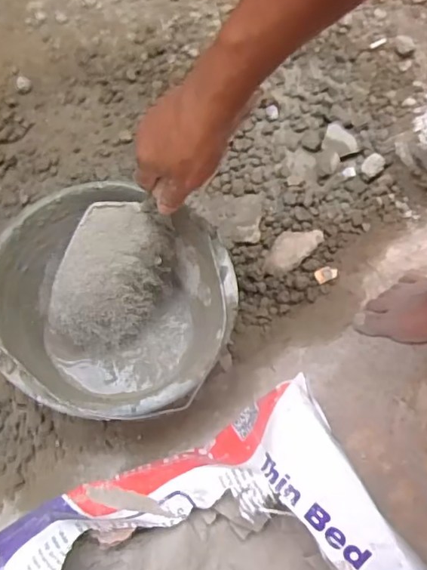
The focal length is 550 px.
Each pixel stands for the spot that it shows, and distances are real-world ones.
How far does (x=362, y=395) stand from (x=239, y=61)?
37.1cm

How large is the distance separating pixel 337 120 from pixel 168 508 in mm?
601

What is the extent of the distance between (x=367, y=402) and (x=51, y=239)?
38.8 cm

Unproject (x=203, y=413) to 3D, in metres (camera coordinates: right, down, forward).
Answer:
(-0.012, 0.149, 0.627)

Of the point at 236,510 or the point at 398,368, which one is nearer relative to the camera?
the point at 236,510

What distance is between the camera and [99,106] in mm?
808

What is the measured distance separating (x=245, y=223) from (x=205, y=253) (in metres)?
0.19

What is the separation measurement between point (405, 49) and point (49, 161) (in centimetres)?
58.9

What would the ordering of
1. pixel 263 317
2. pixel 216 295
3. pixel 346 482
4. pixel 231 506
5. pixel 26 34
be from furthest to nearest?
1. pixel 26 34
2. pixel 263 317
3. pixel 216 295
4. pixel 231 506
5. pixel 346 482

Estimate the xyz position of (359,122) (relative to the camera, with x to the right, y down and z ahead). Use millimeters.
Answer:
(219, -242, 835)

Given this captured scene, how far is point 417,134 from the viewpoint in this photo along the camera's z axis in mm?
743

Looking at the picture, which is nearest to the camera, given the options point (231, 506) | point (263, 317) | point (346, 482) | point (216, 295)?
point (346, 482)

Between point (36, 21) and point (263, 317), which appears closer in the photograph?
point (263, 317)

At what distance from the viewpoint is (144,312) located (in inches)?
24.28

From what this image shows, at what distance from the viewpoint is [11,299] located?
1.847 feet

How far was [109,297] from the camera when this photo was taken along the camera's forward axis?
22.77 inches

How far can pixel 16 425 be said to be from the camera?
0.62 m

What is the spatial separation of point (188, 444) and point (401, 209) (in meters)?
0.45

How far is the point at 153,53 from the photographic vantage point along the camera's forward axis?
859mm

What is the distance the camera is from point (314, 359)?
0.64 m

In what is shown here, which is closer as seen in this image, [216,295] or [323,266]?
[216,295]

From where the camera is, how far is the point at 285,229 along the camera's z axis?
2.498 ft

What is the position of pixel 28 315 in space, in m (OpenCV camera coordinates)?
(-0.196, 0.033, 0.580)
